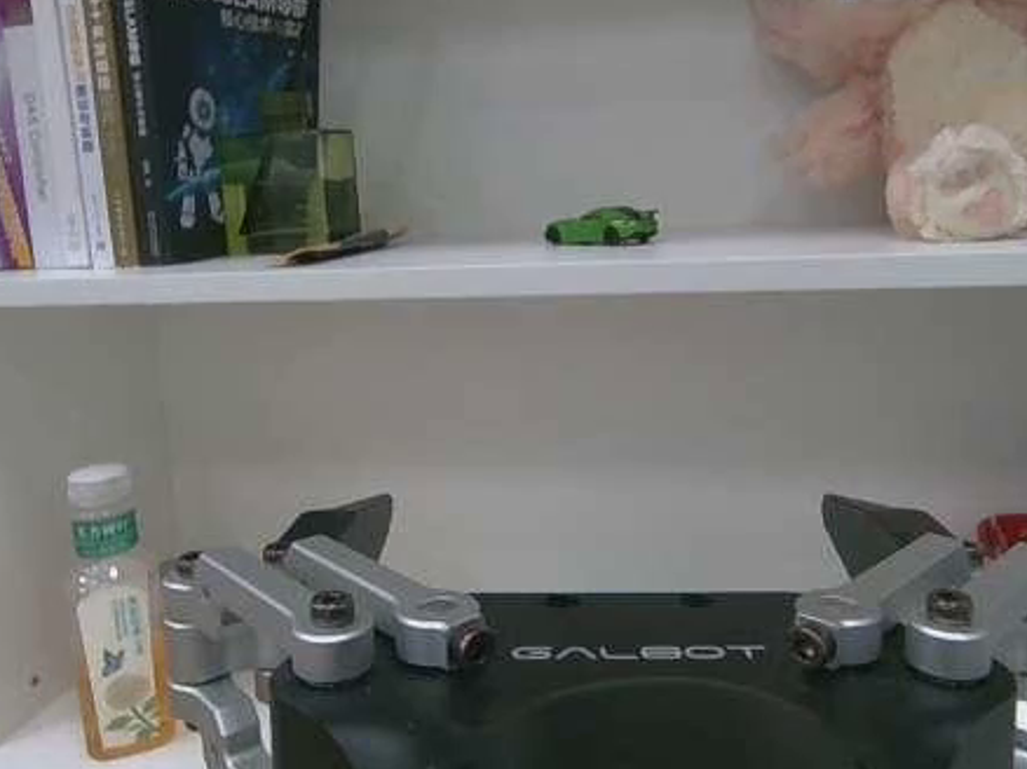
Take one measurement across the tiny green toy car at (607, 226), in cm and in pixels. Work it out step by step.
Physical span ≈ 7.7 cm
Endpoints: (547, 226), (657, 226)
Span in pixels = 657 - 547 = 110 px
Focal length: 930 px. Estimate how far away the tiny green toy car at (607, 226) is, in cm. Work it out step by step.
Depth = focal length · physical span / span in pixels = 930 · 7.7 / 110 = 65.1 cm
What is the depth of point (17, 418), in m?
0.702
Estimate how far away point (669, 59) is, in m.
0.723
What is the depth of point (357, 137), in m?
0.789
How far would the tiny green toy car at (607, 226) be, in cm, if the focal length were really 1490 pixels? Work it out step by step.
Depth = focal length · physical span / span in pixels = 1490 · 7.7 / 110 = 104.3 cm
